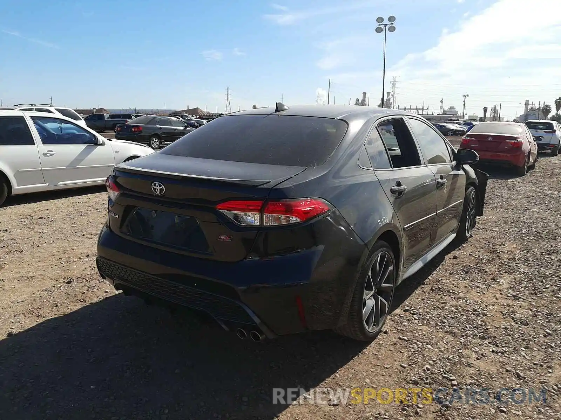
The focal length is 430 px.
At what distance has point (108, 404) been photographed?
2.41m

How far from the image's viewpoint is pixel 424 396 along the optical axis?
2553mm

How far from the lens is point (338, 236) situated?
2.55m

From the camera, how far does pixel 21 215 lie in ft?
21.2

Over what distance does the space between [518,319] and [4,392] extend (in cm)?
365

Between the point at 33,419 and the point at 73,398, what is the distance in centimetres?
22

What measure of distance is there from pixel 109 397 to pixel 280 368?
103 cm

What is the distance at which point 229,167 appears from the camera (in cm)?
273

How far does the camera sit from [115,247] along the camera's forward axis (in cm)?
286

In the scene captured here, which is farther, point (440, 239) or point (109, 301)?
point (440, 239)

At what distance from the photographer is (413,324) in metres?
3.41

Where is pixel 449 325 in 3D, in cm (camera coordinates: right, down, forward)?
(132, 91, 338)

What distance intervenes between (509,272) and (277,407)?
125 inches

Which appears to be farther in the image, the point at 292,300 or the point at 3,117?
the point at 3,117

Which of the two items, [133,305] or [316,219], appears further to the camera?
[133,305]

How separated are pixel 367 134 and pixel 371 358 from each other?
62.9 inches

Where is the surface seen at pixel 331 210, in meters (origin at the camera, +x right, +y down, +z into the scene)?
(0.30, 0.01, 2.55)

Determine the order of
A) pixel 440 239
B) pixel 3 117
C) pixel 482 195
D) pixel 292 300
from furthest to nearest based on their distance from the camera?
pixel 3 117 > pixel 482 195 > pixel 440 239 > pixel 292 300

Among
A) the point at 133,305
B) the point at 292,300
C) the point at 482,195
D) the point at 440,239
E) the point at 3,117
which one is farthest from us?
the point at 3,117

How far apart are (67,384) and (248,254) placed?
1.36m

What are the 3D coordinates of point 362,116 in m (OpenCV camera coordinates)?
(0.64, -0.73, 3.38)

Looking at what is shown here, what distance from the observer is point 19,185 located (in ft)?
23.1

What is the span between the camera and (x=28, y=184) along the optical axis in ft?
23.5
